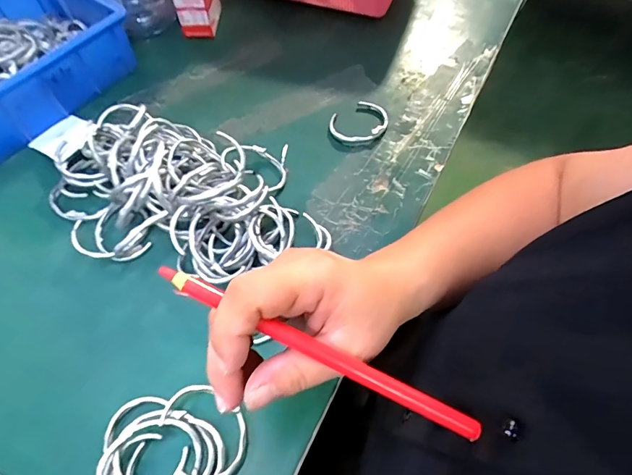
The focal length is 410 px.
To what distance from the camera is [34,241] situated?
0.387m

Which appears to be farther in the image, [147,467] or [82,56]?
[82,56]

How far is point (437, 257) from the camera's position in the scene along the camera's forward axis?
0.887ft

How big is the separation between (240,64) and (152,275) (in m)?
0.286

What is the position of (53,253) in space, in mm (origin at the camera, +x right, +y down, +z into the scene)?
(-241, 15, 379)

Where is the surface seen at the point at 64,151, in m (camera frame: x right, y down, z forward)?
(-0.252, -0.086, 0.413)

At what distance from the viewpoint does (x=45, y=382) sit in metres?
0.330

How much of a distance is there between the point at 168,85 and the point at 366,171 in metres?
0.261

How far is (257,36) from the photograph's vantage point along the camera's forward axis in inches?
20.91

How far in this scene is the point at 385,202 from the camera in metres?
0.406

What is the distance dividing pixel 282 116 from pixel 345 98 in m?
0.079

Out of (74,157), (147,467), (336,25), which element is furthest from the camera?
(336,25)

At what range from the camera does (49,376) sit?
13.07 inches

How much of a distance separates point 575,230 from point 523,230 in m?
0.046

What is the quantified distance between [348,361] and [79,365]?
0.257 meters

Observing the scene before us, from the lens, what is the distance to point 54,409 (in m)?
0.321

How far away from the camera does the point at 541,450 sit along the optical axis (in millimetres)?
166

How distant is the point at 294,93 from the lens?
486mm

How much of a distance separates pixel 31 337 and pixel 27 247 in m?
0.090

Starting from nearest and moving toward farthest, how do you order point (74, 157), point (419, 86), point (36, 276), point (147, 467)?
point (147, 467) < point (36, 276) < point (74, 157) < point (419, 86)

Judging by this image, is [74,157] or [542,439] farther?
[74,157]

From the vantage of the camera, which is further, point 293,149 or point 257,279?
point 293,149

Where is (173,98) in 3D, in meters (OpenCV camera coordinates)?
(-0.165, -0.160, 0.477)
